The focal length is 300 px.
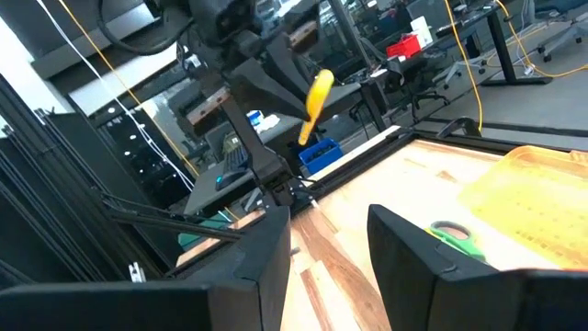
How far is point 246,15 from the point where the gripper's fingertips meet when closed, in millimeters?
232

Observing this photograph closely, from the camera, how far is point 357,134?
3.527 metres

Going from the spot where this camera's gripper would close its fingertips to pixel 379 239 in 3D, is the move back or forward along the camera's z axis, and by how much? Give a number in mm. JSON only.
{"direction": "back", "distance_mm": 20}

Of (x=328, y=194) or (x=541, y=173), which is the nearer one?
(x=541, y=173)

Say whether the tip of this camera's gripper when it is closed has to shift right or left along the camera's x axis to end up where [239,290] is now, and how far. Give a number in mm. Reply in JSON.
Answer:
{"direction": "left", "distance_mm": 20}

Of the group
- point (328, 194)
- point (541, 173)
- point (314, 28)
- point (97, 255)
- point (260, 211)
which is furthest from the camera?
point (97, 255)

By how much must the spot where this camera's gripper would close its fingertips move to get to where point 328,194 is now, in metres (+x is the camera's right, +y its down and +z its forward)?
(0.060, 0.053, 0.623)

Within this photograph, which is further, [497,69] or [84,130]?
[497,69]

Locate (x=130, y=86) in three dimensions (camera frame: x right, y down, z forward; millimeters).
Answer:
(-1863, -859, 3244)

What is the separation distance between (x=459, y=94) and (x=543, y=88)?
0.845 metres

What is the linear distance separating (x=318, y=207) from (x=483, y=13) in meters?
2.658

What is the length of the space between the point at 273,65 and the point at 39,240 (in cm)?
294.3

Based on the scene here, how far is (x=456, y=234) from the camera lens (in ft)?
1.291

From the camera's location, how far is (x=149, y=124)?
11.147ft

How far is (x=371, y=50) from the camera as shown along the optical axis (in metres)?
3.392

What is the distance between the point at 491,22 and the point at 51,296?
337.0 centimetres

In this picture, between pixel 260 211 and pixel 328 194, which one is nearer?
pixel 328 194

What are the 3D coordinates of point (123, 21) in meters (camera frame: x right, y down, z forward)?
(-1.811, -1.474, 3.027)

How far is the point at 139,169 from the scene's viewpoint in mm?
3434

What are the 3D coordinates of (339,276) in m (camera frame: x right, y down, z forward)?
(0.061, 0.170, 0.456)

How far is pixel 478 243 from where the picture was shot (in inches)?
14.41

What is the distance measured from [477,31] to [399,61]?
6.195 ft

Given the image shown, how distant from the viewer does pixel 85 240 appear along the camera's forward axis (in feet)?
8.125

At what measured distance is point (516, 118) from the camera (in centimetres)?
230.2

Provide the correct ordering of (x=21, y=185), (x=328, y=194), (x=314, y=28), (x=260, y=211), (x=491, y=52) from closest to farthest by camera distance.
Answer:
(x=314, y=28), (x=328, y=194), (x=260, y=211), (x=21, y=185), (x=491, y=52)

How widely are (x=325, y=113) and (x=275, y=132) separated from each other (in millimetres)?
202

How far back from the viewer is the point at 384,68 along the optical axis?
2.337 meters
